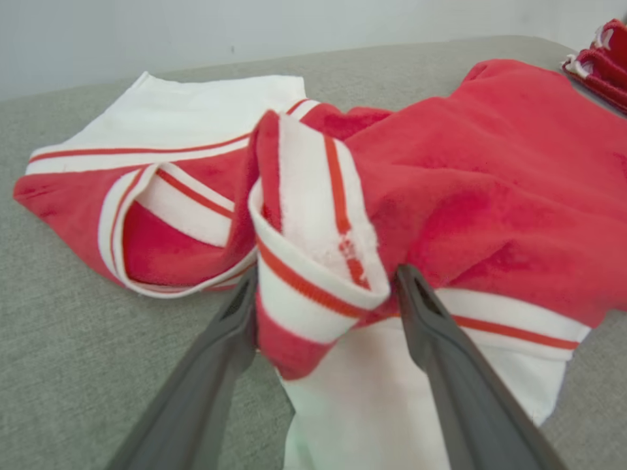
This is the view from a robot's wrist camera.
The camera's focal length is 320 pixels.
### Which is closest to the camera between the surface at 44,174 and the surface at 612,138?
Looking at the surface at 44,174 and the surface at 612,138, what sits nearer the lens is the surface at 44,174.

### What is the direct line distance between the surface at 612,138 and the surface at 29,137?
The Euclidean distance from the surface at 612,138 to the surface at 29,137 measures 39.4cm.

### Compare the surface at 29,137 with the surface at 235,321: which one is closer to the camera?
Of the surface at 29,137 and the surface at 235,321, the one in front from the camera's view is the surface at 235,321.

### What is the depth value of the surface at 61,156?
The surface at 61,156 sits 15.7cm from the camera.

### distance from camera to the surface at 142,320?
Relative to the camera, the surface at 142,320 sits at a depth of 12.8cm.

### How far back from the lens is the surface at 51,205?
As far as I can tell, the surface at 51,205 is 14.1cm from the camera.

